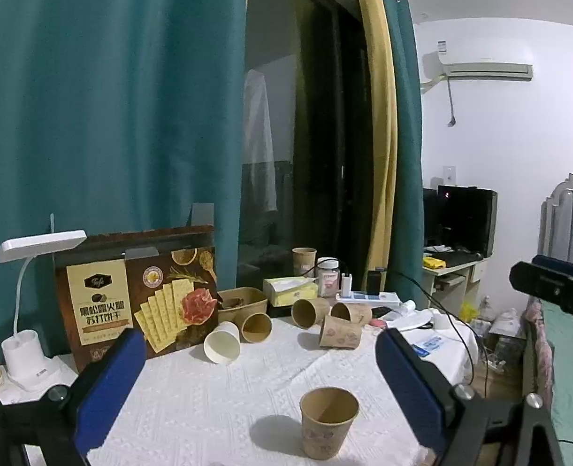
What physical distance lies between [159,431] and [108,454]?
87mm

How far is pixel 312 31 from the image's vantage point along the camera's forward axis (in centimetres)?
132.1

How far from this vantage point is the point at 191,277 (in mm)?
553

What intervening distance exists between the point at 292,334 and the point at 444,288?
41.84 inches

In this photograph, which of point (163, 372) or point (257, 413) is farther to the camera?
point (163, 372)

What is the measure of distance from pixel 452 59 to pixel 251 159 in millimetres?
1856

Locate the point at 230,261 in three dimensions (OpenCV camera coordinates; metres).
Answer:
(-0.144, 0.073, 0.736)

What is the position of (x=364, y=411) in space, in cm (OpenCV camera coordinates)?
(13.1, 27.9, 38.3)

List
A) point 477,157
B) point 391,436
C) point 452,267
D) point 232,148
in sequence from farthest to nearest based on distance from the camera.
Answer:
point 477,157, point 452,267, point 232,148, point 391,436

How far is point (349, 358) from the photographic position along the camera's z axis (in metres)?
0.544

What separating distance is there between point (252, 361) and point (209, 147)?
477mm

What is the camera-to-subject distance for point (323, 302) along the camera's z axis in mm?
700

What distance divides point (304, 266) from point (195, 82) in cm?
59.0

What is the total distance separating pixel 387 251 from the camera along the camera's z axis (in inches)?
50.07

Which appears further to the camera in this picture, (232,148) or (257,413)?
(232,148)

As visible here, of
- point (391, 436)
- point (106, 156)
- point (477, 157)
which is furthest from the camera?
point (477, 157)

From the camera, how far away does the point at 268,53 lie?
1.287 meters

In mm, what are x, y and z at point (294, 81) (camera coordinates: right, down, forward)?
(60, -842, 1451)

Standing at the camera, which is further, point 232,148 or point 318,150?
point 318,150

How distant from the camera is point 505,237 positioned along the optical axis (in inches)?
65.70

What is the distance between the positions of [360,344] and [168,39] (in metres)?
0.844

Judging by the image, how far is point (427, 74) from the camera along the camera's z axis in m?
1.970

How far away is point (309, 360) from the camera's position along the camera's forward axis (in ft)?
1.764
